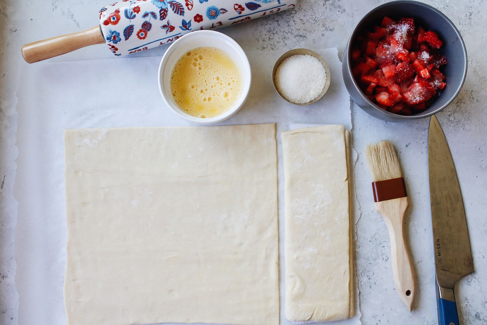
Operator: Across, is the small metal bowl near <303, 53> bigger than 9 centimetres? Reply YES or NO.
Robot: NO
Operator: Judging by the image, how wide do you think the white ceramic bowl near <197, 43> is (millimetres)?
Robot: Approximately 102 millimetres
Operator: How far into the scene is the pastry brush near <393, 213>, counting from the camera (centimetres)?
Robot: Approximately 47.7 centimetres
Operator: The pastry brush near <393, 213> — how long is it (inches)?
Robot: Approximately 7.9 inches
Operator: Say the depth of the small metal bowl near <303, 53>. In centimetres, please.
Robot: Approximately 47.8 centimetres
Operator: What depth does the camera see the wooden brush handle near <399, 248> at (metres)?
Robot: Approximately 0.475 metres
